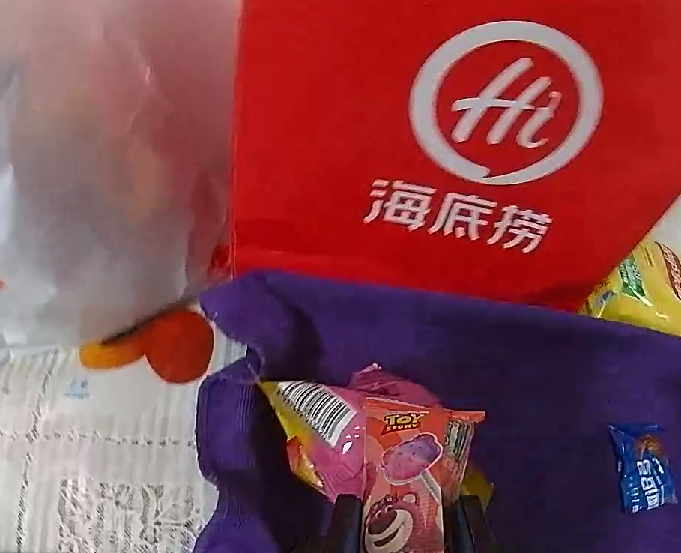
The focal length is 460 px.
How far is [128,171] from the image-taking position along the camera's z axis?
193mm

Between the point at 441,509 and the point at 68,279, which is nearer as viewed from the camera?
the point at 441,509

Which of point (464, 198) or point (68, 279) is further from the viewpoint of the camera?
point (464, 198)

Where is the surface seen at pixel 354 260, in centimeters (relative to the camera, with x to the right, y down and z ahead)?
(0.8, -0.9, 25.1)

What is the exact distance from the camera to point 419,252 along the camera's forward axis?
247mm

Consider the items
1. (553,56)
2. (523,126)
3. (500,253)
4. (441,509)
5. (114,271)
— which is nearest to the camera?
(441,509)

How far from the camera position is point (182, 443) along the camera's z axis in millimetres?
214

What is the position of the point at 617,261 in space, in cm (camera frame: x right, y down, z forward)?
(16.3, -1.7, 24.3)

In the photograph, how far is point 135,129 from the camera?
194 mm

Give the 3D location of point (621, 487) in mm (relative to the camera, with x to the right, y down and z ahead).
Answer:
(171, 121, 221)

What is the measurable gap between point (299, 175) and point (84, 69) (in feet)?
0.36

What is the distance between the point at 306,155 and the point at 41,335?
16.7cm

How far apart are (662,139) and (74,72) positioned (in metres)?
0.26

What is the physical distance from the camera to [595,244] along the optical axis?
234 mm

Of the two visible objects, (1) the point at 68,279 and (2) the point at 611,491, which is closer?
(1) the point at 68,279

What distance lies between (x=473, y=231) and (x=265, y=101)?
0.12 metres

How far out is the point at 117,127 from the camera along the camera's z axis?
18.2 cm

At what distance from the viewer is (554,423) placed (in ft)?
0.81

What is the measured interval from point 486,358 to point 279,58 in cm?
20.5

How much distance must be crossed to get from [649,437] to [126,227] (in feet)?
1.09

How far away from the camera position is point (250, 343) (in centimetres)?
20.9

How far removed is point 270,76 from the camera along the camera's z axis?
0.566ft

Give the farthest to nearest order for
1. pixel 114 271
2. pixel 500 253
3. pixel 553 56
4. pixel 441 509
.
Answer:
1. pixel 500 253
2. pixel 114 271
3. pixel 553 56
4. pixel 441 509
